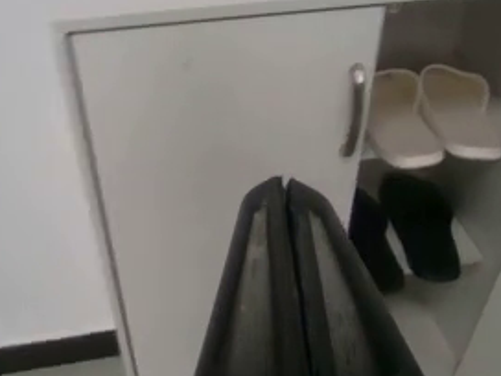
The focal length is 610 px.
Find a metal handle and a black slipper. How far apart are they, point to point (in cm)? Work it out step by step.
Metal handle: pixel (358, 72), depth ≈ 47.4 cm
Black slipper: pixel (419, 211), depth ≈ 84.0 cm
Difference across the image ≈ 18.8 cm
Depth difference = 84.0 − 47.4 = 36.6 cm
Total distance = √(difference across the image² + depth difference²) = √(18.8² + 36.6²) = 41.1 cm
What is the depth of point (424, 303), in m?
0.981
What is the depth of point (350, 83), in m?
0.486
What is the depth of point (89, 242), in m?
0.882
